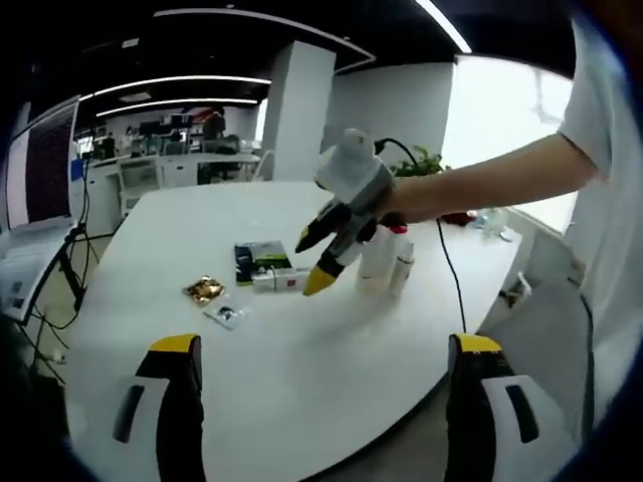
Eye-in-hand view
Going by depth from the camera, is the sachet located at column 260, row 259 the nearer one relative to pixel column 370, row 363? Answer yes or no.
no
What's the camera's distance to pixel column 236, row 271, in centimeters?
39.4
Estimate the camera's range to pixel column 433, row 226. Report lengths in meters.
0.884
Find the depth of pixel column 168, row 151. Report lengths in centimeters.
285.5
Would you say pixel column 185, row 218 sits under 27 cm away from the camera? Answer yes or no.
no
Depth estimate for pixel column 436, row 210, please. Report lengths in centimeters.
22.7
